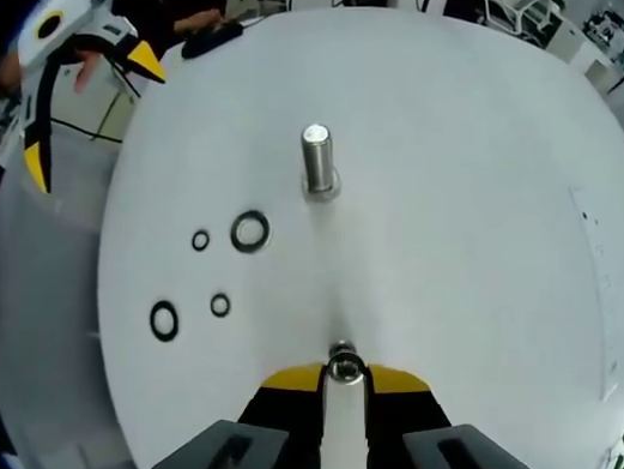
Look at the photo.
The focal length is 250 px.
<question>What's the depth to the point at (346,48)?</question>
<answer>It's roughly 283 millimeters from the lens.</answer>
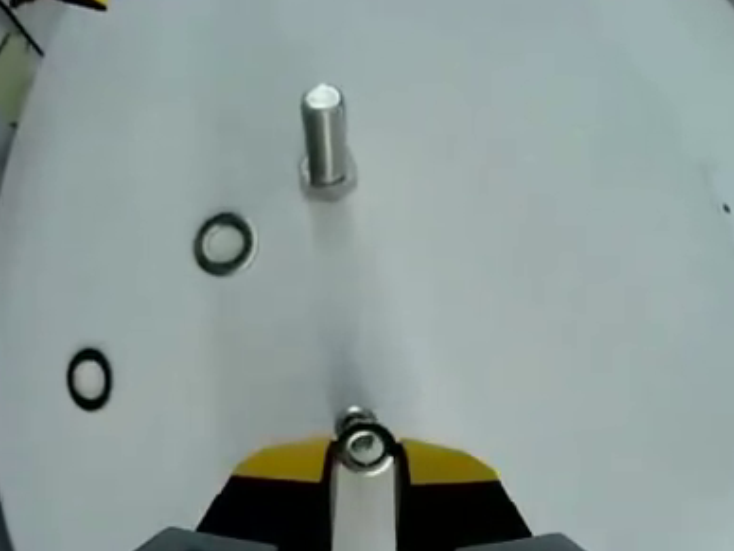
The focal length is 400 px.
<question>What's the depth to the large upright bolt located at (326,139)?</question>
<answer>It's roughly 175 millimeters from the lens.</answer>
